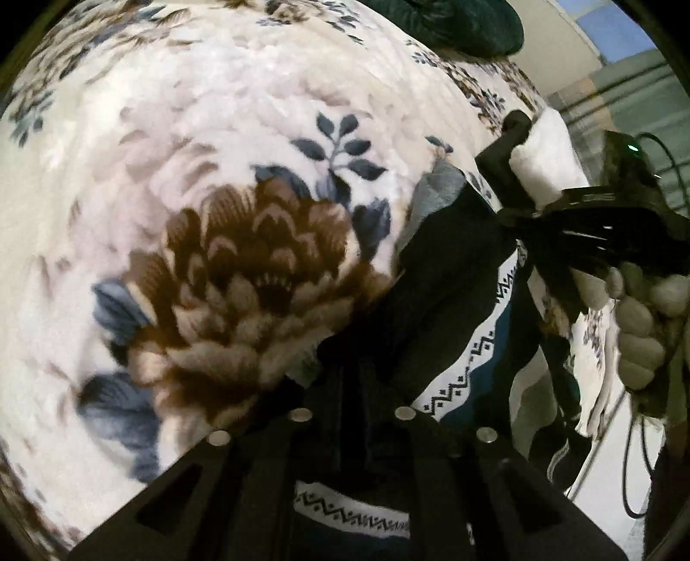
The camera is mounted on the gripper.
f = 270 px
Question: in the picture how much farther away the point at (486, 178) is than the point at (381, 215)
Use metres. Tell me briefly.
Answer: It's 0.106 m farther away.

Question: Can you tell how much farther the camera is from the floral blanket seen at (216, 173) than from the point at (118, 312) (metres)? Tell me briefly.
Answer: The floral blanket seen at (216, 173) is 0.034 m farther back.

